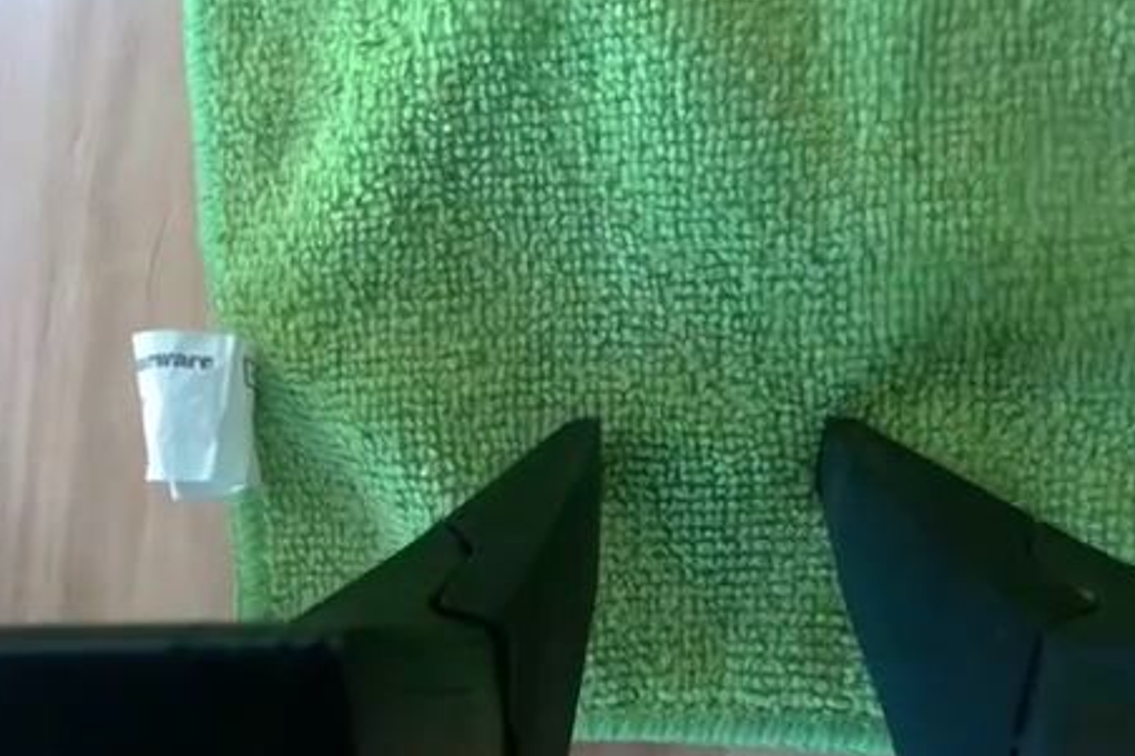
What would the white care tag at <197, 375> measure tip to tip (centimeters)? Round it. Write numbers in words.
Two centimetres
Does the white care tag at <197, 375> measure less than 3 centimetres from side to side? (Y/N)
Y
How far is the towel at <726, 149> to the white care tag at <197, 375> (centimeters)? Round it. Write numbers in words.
Eight centimetres
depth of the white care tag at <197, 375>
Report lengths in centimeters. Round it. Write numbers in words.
Eleven centimetres
